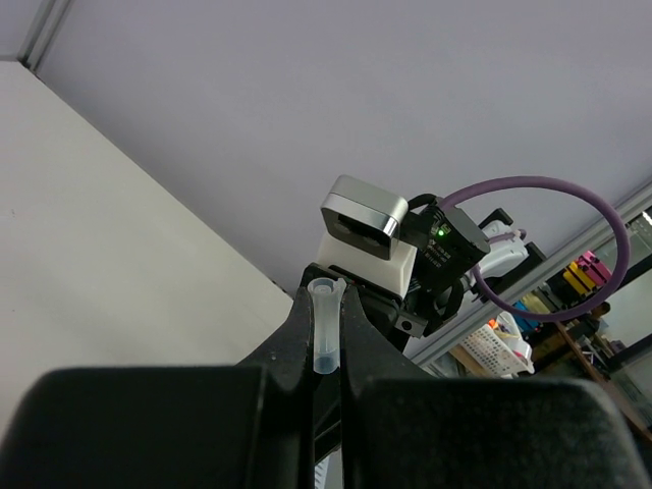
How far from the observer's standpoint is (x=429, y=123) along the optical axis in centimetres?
72.8

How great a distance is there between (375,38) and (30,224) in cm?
60.0

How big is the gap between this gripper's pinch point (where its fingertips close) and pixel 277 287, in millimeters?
690

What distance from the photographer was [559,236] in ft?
2.536

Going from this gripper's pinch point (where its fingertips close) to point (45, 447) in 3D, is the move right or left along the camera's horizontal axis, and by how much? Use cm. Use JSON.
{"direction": "left", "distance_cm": 2.1}

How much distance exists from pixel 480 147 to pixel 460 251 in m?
0.524

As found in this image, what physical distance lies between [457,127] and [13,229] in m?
0.695

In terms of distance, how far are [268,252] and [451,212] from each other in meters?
0.624

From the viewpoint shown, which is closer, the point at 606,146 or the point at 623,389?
the point at 606,146

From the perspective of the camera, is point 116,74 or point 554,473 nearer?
point 554,473

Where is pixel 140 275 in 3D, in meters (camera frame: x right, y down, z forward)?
(-0.283, 0.043, 0.587)

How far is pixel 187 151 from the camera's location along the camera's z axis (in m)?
0.810

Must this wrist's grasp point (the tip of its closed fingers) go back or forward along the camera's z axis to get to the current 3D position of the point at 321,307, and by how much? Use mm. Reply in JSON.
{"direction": "back", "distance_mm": 27}

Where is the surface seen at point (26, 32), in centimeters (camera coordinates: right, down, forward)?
(-56.6, -39.8, 73.5)

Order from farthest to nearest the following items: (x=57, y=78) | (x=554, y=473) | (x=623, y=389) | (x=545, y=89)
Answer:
(x=623, y=389), (x=57, y=78), (x=545, y=89), (x=554, y=473)

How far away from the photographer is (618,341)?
414.4 cm

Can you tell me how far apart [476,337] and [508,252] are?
2.180ft

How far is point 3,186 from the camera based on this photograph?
52.4 centimetres

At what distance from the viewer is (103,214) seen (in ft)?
2.024

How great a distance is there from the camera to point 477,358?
44.20 inches

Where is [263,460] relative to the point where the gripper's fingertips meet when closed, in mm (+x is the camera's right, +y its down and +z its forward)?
(-6, 5, -106)

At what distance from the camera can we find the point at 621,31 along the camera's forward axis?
0.635 metres

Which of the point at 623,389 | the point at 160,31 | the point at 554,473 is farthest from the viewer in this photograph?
the point at 623,389

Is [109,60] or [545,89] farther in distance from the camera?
[109,60]

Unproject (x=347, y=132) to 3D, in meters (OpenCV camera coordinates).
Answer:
(0.030, -0.214, 0.754)

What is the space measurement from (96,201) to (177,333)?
10.11 inches

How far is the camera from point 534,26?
25.54 inches
